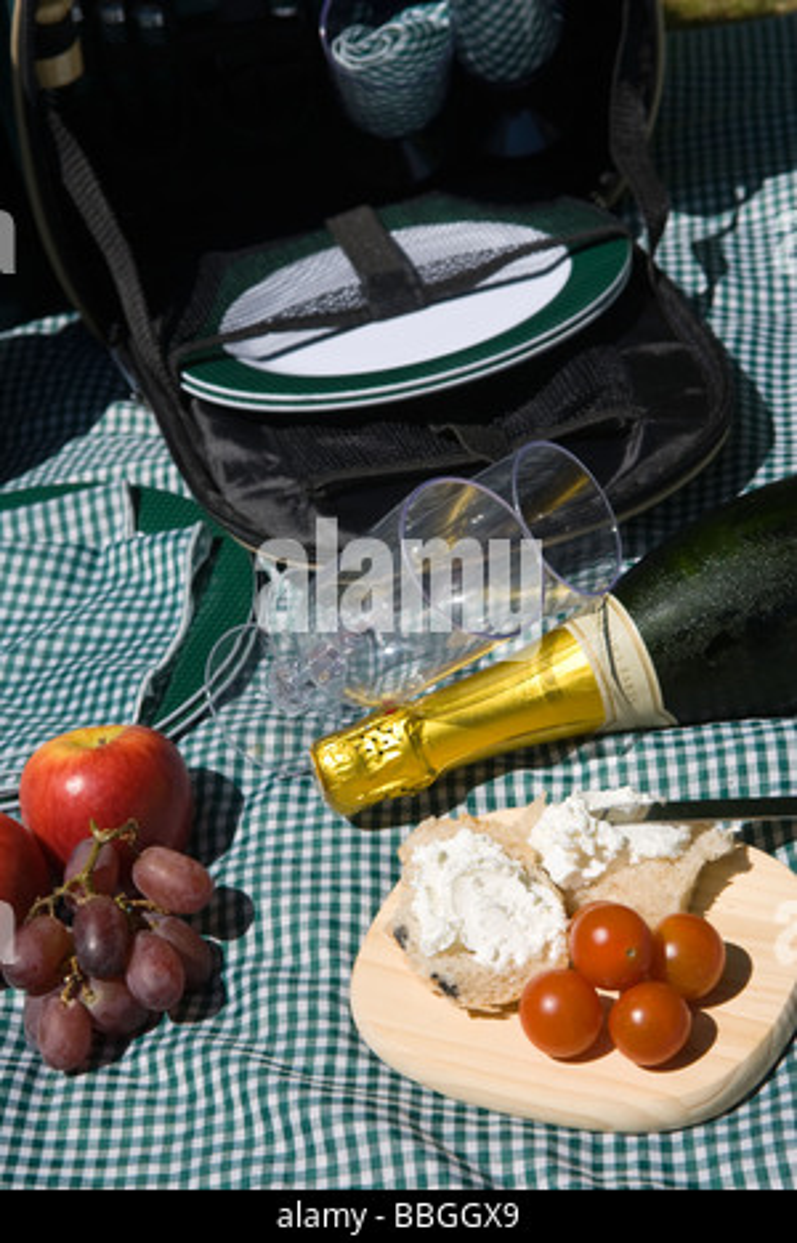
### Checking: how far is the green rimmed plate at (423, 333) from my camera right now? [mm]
About 1053 millimeters

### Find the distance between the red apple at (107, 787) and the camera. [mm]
About 852 millimeters

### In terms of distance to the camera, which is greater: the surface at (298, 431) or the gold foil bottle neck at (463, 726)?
The surface at (298, 431)

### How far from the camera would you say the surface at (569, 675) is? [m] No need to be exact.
About 0.89 meters

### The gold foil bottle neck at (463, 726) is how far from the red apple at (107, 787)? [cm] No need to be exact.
About 15 centimeters

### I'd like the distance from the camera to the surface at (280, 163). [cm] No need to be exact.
About 122 centimeters

